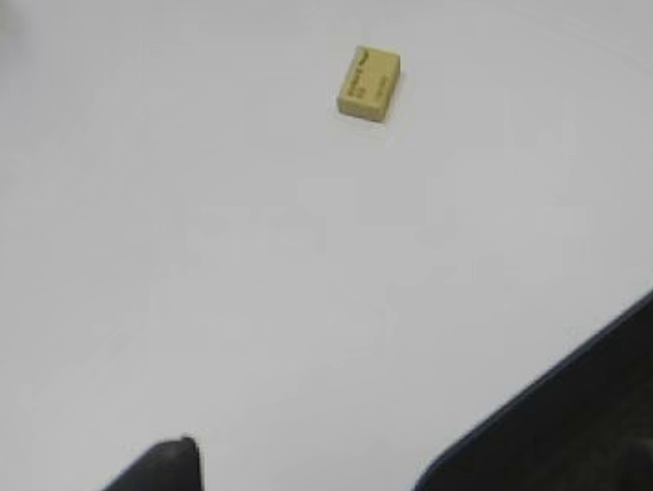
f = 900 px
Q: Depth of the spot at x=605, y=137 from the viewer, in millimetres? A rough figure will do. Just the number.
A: 396
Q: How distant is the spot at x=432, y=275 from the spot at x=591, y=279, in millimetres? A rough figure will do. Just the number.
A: 64
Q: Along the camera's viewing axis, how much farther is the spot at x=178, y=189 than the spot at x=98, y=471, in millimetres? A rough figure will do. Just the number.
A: 60
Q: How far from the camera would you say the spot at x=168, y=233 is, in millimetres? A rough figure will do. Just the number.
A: 379
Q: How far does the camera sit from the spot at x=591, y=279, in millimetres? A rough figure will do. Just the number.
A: 361
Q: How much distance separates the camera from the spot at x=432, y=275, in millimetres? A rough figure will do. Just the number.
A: 365
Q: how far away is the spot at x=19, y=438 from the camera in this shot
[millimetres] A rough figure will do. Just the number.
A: 338
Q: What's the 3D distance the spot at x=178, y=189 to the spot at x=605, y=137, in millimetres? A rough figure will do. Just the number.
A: 188
